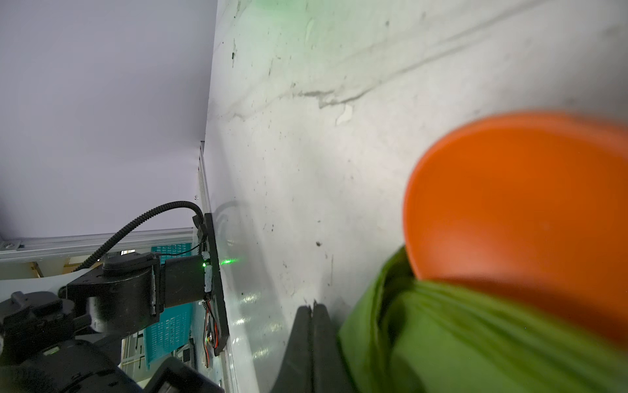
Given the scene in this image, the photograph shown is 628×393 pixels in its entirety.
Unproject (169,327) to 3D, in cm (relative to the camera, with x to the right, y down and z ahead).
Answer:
(-38.1, 34.7, 59.3)

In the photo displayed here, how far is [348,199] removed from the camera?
8.5 centimetres

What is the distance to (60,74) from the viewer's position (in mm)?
366

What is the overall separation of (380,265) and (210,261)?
0.304 m

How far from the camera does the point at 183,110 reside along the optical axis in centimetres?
48.0

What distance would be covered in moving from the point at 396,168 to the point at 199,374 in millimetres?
170

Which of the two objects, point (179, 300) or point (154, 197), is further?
point (154, 197)

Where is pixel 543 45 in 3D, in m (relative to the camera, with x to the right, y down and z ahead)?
(0.043, -0.025, 0.041)

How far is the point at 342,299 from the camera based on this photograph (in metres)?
0.089

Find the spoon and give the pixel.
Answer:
(527, 221)

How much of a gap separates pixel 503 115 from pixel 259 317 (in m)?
0.184

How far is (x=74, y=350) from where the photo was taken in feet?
0.534

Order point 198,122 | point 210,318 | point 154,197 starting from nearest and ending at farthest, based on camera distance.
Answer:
point 210,318
point 198,122
point 154,197

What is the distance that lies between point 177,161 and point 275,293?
52.6 centimetres

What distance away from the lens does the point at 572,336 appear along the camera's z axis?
3.3 centimetres

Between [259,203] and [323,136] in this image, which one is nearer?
[323,136]

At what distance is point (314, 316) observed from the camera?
0.276 ft

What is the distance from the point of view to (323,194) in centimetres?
9.9
